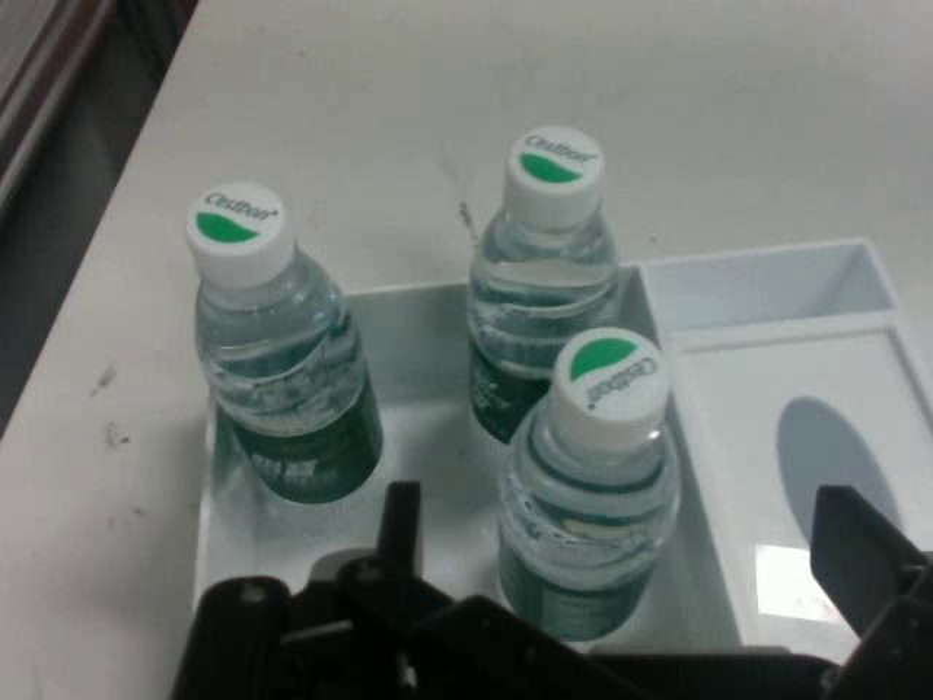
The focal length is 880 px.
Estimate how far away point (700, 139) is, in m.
0.552
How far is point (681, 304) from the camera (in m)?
0.416
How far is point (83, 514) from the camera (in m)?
0.428
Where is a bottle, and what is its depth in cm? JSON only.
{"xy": [591, 477], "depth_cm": 26.2}
